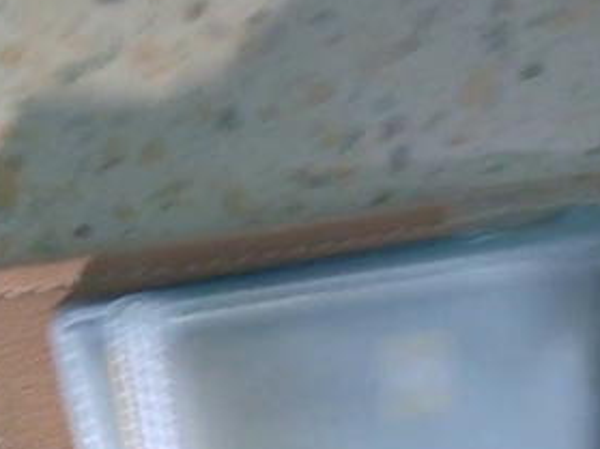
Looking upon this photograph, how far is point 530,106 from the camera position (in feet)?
0.335

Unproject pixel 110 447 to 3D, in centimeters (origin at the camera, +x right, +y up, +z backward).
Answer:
(-2.2, -2.6, -10.0)

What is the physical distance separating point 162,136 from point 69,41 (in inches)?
0.52

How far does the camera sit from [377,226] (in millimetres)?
102

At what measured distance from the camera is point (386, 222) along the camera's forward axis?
10.2 centimetres

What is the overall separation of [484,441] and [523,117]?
4.0cm

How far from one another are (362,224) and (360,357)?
0.056 ft

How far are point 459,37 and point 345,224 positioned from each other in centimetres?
2.6

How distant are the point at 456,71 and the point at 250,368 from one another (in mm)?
42

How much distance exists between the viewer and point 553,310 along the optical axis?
0.095 meters

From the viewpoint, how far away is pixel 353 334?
0.093 m

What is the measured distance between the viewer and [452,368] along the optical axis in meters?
0.095

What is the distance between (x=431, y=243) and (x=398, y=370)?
0.051 feet

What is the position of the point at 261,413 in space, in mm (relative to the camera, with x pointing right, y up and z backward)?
(-4, -21, -94)

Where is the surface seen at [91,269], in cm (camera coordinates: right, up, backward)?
(-2.3, -0.5, -9.8)

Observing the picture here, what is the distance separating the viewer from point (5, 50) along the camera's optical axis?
91mm

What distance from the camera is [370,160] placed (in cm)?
10.1

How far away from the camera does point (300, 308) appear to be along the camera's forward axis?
0.299ft
